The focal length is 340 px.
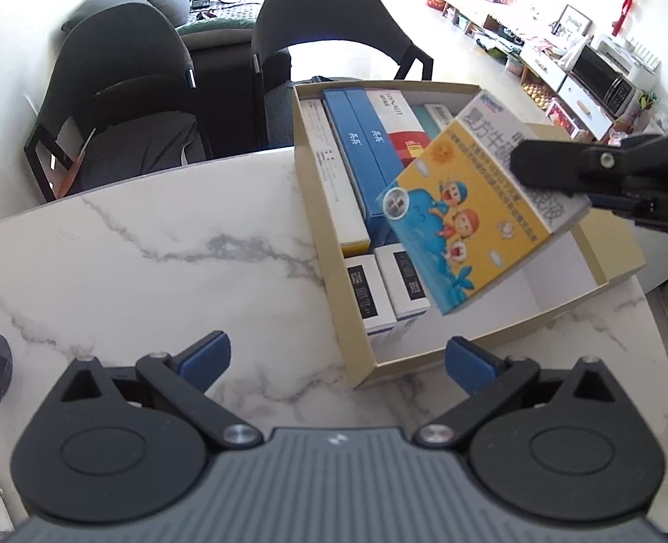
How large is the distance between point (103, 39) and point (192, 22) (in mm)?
326

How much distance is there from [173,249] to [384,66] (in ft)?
6.986

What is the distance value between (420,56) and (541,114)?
172.8 centimetres

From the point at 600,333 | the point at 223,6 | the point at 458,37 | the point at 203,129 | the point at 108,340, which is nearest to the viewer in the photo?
the point at 108,340

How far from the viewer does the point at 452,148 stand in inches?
5.68

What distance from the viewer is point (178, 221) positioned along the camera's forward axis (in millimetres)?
369

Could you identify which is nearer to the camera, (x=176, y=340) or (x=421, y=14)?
(x=176, y=340)

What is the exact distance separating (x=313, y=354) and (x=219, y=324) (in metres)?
0.098

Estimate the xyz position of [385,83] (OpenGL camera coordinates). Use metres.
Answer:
(0.060, 0.219, -0.345)

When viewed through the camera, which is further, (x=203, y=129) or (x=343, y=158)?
(x=203, y=129)

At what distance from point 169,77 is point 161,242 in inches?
31.13

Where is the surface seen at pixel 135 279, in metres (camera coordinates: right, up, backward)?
(-0.222, -0.011, -0.331)

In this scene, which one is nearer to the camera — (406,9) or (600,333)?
(600,333)

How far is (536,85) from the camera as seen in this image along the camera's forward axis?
1957mm

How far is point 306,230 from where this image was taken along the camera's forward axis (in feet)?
1.247

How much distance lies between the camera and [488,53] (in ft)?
7.393

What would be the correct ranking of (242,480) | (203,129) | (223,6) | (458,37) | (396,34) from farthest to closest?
(458,37) > (223,6) > (396,34) > (203,129) > (242,480)

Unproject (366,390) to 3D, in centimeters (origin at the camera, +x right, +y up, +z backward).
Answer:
(3.0, -11.4, -30.6)

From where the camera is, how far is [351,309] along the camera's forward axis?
0.770ft

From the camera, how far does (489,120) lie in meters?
0.127

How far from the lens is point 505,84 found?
6.783 feet

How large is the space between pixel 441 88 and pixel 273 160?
0.790 ft

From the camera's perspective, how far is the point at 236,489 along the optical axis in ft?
0.152
